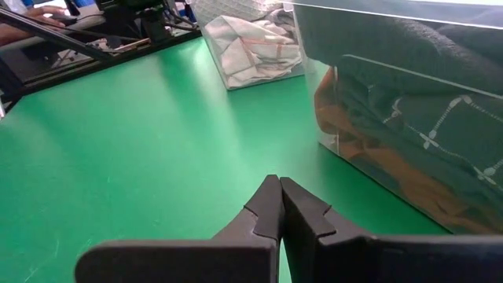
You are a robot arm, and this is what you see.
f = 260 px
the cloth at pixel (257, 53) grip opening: 0.105 m
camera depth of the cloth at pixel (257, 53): 0.369 m
